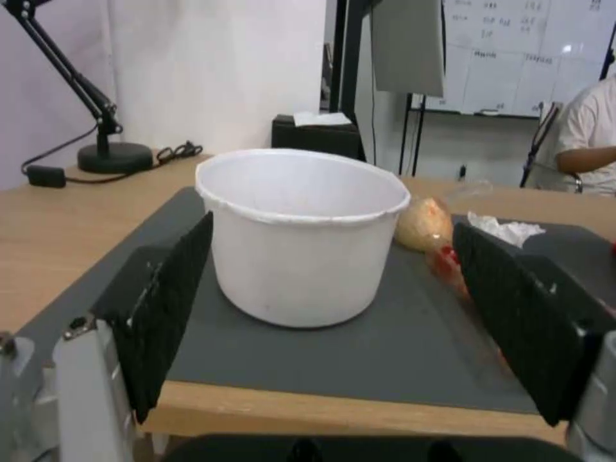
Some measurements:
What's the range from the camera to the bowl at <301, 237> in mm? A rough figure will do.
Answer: 234 mm
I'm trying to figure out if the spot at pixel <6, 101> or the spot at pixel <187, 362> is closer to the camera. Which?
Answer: The spot at pixel <187, 362>
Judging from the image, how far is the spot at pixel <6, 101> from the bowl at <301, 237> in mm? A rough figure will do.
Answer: 877 mm
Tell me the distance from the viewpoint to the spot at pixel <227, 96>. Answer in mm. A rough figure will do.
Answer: 781 mm
